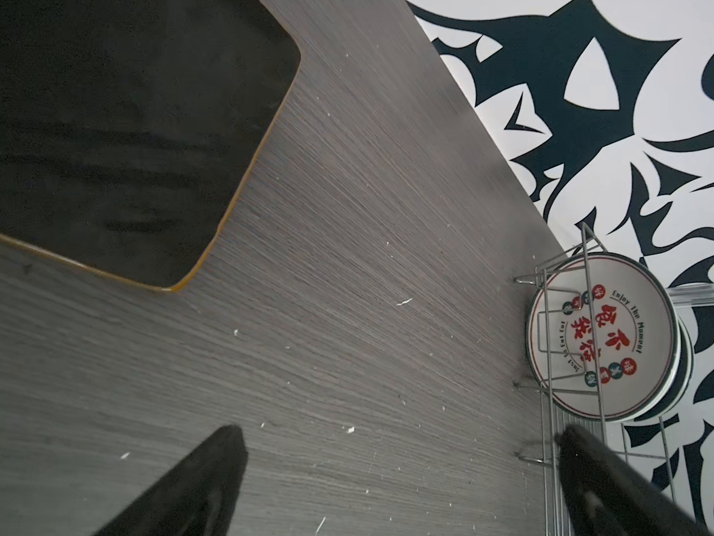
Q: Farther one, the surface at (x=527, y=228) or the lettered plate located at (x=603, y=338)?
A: the surface at (x=527, y=228)
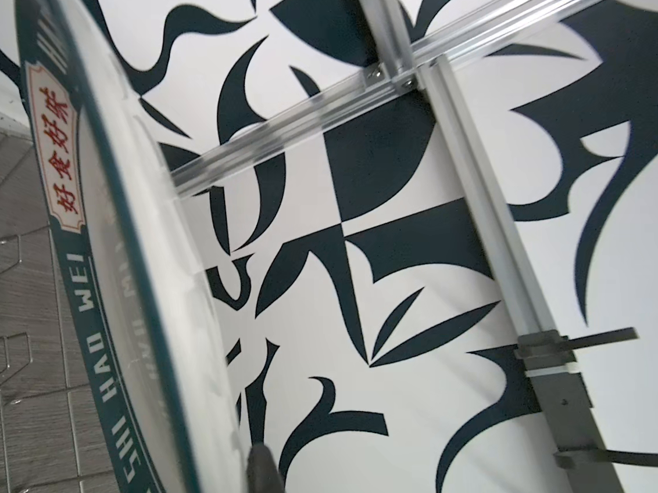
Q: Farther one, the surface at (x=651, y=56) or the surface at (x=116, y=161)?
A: the surface at (x=651, y=56)
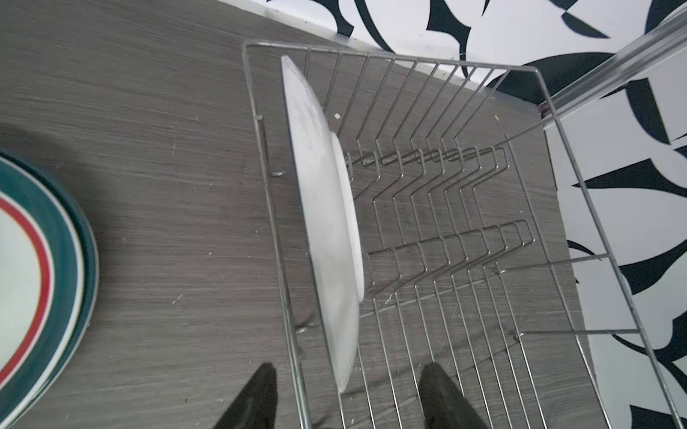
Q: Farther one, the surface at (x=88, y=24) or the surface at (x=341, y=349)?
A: the surface at (x=88, y=24)
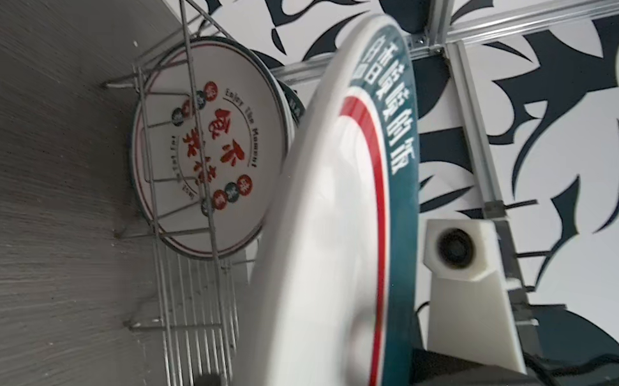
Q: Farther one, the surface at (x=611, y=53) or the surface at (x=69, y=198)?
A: the surface at (x=611, y=53)
